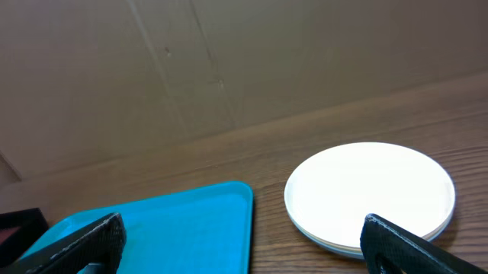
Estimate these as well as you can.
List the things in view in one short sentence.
There is a round white dish, a flat blue tray-like object, a dark object at the left edge and black gripper fingers on a wooden surface.
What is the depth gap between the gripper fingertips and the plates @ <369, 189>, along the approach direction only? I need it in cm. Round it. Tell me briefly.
19 cm along the approach axis.
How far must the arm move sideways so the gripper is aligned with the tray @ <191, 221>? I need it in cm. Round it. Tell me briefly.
8 cm to the left to line up with the tray @ <191, 221>.
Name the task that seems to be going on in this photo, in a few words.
Picking up a white dish
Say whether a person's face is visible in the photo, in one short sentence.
No, there is no face visible in the photo.
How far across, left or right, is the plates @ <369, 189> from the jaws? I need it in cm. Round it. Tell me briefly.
16 cm to the right.
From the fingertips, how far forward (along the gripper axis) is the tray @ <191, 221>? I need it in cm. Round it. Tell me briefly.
22 cm ahead.
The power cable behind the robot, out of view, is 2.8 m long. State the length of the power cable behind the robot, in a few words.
2.8 m
